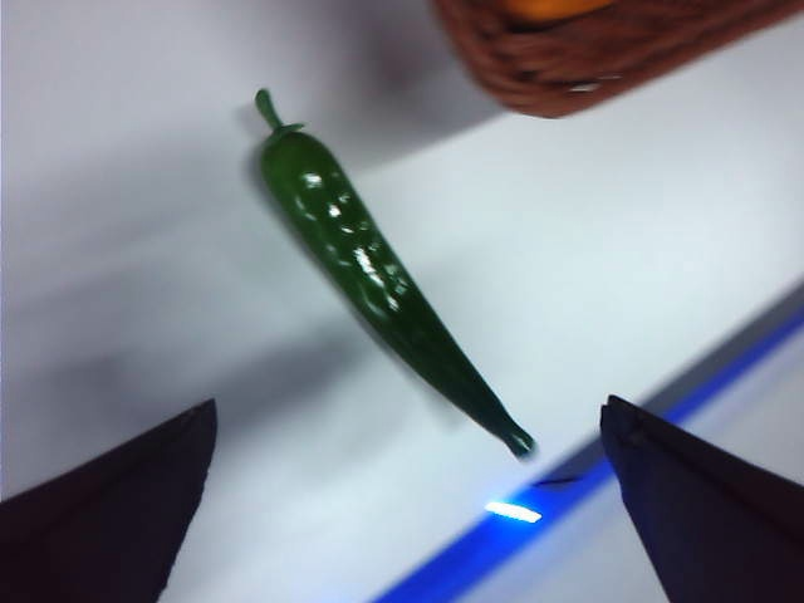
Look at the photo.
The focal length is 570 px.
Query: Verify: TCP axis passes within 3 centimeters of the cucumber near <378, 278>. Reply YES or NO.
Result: YES
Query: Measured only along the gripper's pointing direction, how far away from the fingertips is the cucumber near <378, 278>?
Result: Along where the gripper points, the separation between its tips and the cucumber near <378, 278> is 10.5 centimeters.
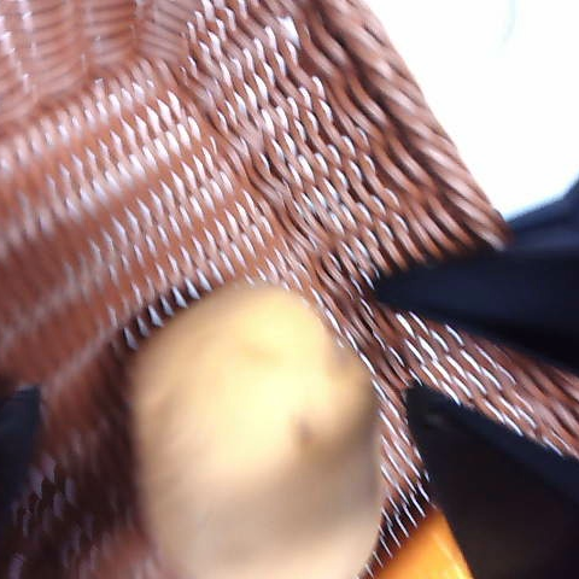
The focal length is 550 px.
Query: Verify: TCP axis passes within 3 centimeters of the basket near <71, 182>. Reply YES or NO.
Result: NO
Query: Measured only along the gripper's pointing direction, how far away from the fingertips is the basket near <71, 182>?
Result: Along where the gripper points, the separation between its tips and the basket near <71, 182> is 4.0 centimeters.
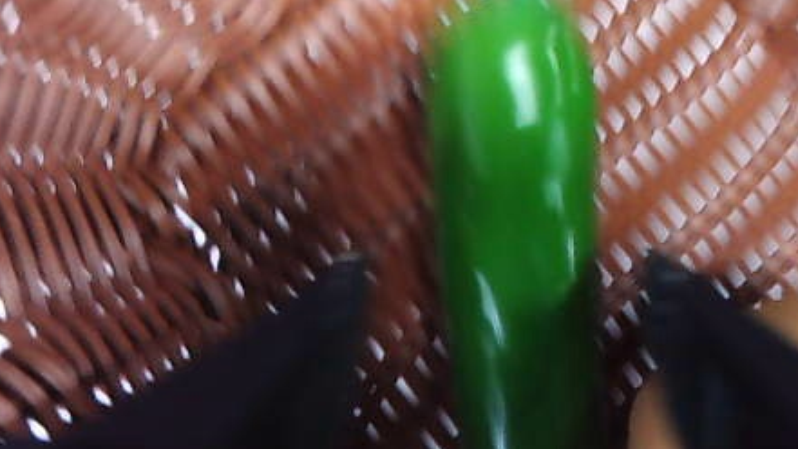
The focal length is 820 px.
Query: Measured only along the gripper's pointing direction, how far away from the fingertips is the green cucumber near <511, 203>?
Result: Along where the gripper points, the separation between its tips and the green cucumber near <511, 203> is 6.1 centimeters.
